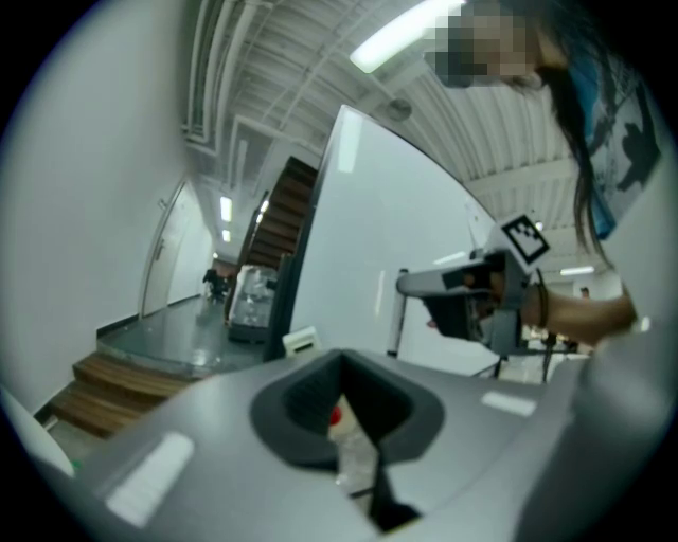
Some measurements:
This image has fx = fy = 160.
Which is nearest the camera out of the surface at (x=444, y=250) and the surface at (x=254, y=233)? surface at (x=444, y=250)
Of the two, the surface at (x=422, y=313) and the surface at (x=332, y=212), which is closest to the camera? surface at (x=332, y=212)
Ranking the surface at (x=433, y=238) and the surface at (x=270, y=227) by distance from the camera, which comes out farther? surface at (x=270, y=227)
